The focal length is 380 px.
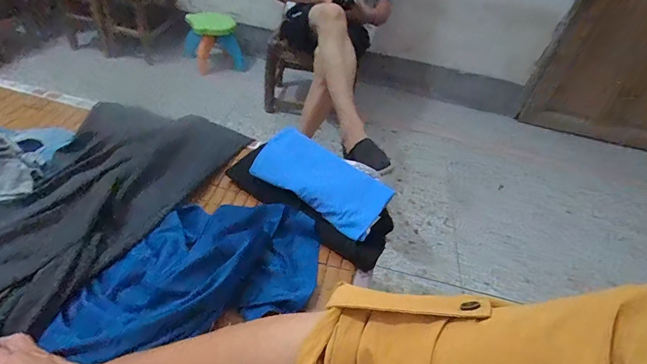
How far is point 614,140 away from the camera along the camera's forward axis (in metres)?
1.944

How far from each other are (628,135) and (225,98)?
1.975m

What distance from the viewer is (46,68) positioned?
6.389 feet

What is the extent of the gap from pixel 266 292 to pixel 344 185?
235 millimetres

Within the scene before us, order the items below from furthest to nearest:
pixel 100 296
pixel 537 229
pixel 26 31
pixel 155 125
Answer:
pixel 26 31
pixel 537 229
pixel 155 125
pixel 100 296

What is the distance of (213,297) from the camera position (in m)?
0.498

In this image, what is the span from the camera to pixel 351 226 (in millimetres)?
620

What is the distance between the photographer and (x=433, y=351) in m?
0.233

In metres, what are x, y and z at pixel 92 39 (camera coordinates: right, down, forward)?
(-1.181, -0.727, 1.932)

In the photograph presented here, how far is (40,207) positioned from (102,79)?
1774 millimetres

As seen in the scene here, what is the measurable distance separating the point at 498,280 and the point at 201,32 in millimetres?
1710

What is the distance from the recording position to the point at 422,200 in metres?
1.444

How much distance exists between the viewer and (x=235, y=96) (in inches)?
71.24

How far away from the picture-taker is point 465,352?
8.76 inches

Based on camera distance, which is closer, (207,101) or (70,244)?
(70,244)

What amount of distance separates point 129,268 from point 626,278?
1.548 metres

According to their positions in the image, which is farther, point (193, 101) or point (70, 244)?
point (193, 101)

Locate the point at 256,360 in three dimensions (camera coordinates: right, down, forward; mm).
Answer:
(-53, 142, 299)

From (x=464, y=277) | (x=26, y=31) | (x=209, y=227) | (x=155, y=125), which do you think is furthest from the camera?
(x=26, y=31)

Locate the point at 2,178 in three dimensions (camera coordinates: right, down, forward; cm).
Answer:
(-48.8, -0.6, 57.4)

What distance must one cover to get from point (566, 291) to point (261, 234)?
1130 mm

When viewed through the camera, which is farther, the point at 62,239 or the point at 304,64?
the point at 304,64

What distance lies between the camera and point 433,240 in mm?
1314
